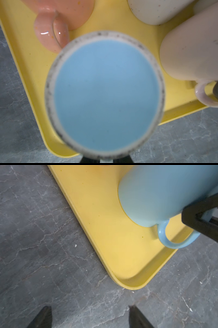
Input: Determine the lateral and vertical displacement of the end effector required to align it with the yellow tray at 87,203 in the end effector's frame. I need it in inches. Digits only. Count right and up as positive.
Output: -0.1, 1.6
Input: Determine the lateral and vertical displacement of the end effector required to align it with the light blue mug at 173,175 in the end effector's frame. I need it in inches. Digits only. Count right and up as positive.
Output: 3.1, 2.9
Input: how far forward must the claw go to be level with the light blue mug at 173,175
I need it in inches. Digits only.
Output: 3.1
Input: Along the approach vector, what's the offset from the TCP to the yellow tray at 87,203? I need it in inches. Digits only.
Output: 4.2
